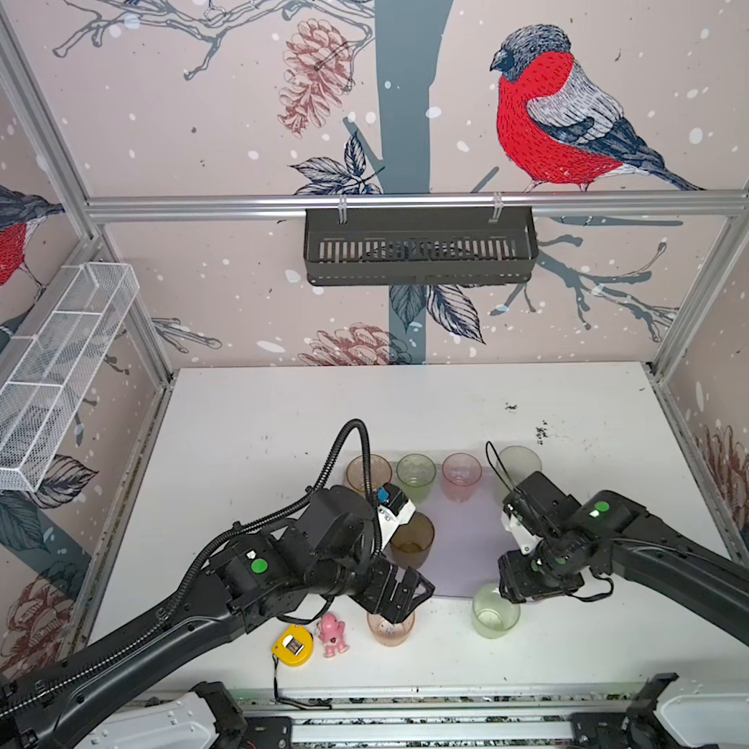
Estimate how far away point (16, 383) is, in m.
0.73
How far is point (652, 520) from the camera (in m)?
0.56
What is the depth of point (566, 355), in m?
1.26
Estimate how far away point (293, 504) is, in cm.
56.2
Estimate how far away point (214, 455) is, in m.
1.09
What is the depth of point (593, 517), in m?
0.58
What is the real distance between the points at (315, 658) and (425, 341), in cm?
71.4
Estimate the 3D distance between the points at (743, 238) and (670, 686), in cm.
80.5
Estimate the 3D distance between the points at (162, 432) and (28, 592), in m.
0.39
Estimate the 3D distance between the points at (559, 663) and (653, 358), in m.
0.77
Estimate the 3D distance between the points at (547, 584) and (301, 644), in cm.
39.3
